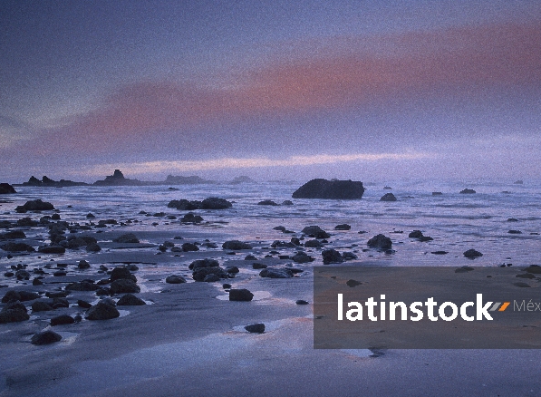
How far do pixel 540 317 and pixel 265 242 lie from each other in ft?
29.4

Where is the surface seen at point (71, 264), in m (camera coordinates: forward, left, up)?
(10.07, 4.35, -1.44)

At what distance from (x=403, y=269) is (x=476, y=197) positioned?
33720 mm

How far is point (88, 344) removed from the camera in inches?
194

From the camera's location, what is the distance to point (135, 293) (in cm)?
729

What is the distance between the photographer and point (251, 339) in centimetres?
517

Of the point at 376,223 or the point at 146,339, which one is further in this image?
the point at 376,223

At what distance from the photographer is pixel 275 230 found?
1770cm

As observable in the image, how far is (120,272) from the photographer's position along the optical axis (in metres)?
8.30

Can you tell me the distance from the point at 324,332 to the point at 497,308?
279 cm

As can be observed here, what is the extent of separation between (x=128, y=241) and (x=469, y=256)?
9.59 m

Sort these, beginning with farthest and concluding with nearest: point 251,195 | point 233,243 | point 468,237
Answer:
1. point 251,195
2. point 468,237
3. point 233,243

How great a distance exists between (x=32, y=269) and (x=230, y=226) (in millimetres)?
11022

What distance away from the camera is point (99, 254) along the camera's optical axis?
11851 mm

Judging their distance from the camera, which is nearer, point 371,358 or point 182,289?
point 371,358

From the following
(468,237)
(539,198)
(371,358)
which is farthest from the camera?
(539,198)

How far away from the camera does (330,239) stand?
14697 millimetres

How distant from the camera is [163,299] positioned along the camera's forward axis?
7005mm

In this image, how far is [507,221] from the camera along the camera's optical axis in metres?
20.5

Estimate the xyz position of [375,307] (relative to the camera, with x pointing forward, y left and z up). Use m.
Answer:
(6.48, -1.50, -1.56)

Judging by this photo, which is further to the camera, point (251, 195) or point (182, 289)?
point (251, 195)

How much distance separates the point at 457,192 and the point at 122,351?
47140mm

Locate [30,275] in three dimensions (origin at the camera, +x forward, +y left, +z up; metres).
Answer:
(8.73, 4.53, -1.45)
